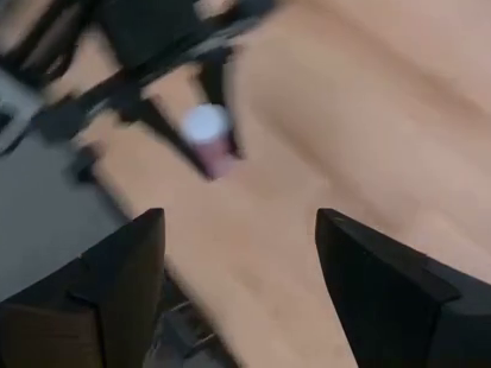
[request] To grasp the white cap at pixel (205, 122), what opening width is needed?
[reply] 3.2 centimetres.
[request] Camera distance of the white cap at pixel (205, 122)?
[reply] 25.9 centimetres.
